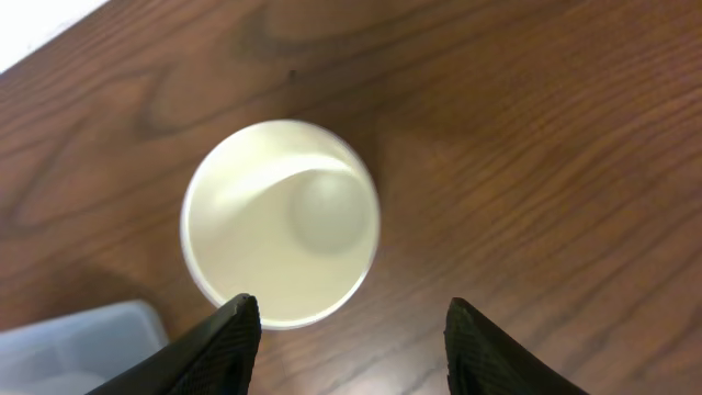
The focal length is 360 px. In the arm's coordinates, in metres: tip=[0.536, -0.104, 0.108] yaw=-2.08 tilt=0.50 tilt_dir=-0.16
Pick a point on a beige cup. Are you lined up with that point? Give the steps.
Beige cup: pixel (281, 212)
Going straight down, the gripper lands at: (384, 264)
Error right in the picture ≈ -0.056 m
Error up in the picture ≈ 0.029 m
Picture right, in the arm's axes = (cos(yaw), sin(yaw)) = (cos(-2.08), sin(-2.08)) = (-0.487, -0.873)
Picture up, in the arm's axes = (-sin(yaw), cos(yaw)) = (0.873, -0.487)
Move = error right × picture right + error up × picture up = -0.056 × (-0.487, -0.873) + 0.029 × (0.873, -0.487) = (0.053, 0.035) m
New position = tip + move = (0.536, -0.104) + (0.053, 0.035) = (0.589, -0.069) m
Length of the move = √(0.053² + 0.035²) = 0.064 m
Lined up (within 0.02 m)? 0.064 ≥ 0.02, so no
